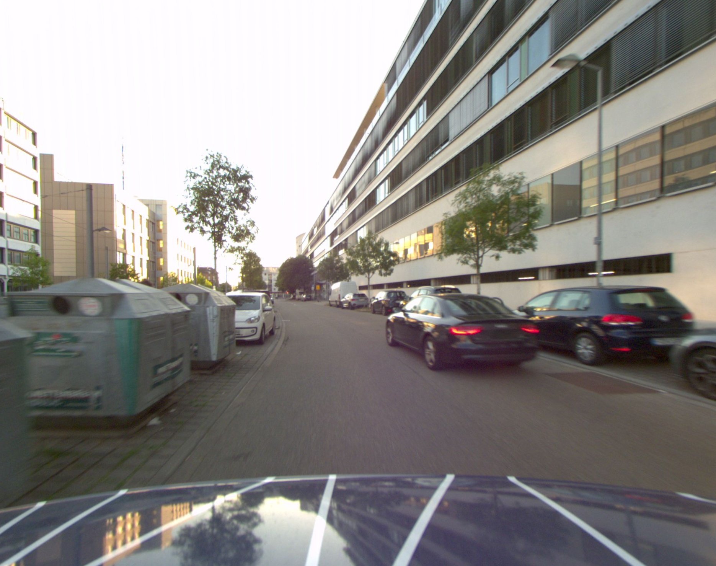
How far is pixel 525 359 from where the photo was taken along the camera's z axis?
16.9 ft

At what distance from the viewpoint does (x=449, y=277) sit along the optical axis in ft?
82.8

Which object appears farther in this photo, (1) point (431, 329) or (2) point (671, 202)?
(2) point (671, 202)

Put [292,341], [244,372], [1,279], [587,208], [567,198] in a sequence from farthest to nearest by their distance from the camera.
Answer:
[1,279] → [567,198] → [587,208] → [292,341] → [244,372]

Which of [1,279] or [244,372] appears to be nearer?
[244,372]

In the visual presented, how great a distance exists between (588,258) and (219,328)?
13594mm

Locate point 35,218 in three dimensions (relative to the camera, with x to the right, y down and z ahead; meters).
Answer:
(-41.84, -8.30, 42.48)

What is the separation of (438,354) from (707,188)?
32.0 feet

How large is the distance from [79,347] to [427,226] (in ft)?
84.0

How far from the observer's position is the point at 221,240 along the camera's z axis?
13827 millimetres

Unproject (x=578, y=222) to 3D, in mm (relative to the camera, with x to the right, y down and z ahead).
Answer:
(8450, -2313, 14331)

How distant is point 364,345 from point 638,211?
32.5ft

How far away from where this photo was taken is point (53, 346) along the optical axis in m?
3.04

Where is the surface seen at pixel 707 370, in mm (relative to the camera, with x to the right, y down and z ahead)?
(4431, 1134, 4749)

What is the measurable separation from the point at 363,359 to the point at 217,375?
3336 millimetres

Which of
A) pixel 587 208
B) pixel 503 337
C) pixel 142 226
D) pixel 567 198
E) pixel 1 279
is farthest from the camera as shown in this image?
pixel 142 226

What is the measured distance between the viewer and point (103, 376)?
3078 mm

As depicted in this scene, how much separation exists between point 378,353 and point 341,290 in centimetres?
2494

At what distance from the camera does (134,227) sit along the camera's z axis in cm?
6825

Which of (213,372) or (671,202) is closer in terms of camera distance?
(213,372)

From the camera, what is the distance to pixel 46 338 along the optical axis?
9.99ft

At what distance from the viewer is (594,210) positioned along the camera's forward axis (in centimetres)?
1357

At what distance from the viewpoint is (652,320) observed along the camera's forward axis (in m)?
6.31
